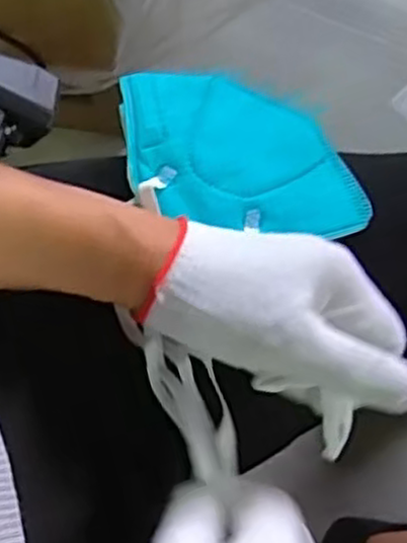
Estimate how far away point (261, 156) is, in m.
0.386
